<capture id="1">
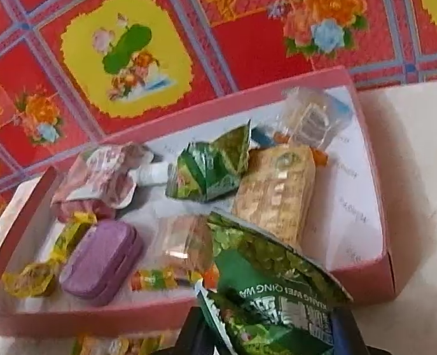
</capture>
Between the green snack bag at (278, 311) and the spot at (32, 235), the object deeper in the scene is the spot at (32, 235).
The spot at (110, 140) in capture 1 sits 33.0 cm from the camera.
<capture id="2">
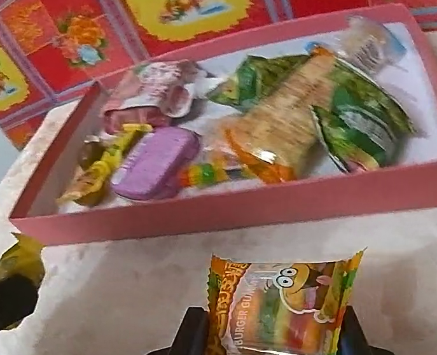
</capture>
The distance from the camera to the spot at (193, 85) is 29.8 cm.
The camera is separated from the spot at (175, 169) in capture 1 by 26.8 cm.
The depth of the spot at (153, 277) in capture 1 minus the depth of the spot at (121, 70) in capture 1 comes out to -11.5 cm.
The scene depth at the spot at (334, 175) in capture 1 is 22.1 cm.
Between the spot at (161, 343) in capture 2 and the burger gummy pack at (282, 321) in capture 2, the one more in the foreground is the burger gummy pack at (282, 321) in capture 2.
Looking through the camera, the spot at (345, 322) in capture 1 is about 9.8 cm away.
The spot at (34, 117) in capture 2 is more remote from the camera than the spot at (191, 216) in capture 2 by 28.1 cm.
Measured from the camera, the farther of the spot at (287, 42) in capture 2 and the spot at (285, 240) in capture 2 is the spot at (287, 42) in capture 2.
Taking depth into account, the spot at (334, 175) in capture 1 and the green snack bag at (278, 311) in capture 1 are 13.7 cm apart.
